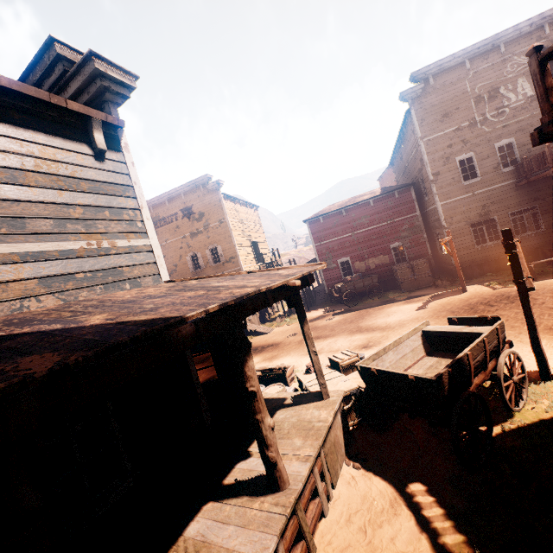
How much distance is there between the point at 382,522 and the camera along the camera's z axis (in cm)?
399

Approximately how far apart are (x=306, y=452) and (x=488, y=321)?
508cm

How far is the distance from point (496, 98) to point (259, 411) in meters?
21.1

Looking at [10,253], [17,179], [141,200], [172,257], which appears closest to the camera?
[10,253]

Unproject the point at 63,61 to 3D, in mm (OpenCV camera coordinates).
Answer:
(-3885, -3916, 5043)

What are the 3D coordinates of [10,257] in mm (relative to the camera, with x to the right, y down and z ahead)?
(-3138, -230, 3266)

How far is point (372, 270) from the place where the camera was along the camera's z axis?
69.9ft

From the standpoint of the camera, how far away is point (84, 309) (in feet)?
9.99

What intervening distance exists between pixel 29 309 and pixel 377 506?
5.57 metres

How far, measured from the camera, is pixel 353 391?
6355 mm

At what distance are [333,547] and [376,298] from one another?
55.2ft

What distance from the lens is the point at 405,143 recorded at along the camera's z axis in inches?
804

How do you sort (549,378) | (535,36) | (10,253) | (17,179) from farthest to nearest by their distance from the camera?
(535,36)
(549,378)
(17,179)
(10,253)

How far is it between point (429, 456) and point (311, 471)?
2243 millimetres

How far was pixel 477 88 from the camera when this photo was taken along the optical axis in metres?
15.9

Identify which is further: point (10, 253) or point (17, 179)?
point (17, 179)

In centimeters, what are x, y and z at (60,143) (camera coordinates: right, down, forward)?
(-318, -195, 406)

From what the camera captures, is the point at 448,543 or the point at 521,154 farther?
the point at 521,154

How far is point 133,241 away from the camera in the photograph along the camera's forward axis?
15.4 ft

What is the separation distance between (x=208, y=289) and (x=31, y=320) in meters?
1.81

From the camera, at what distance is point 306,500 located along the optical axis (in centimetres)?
397

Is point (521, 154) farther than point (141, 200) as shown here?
Yes

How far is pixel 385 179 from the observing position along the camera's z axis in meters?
41.8
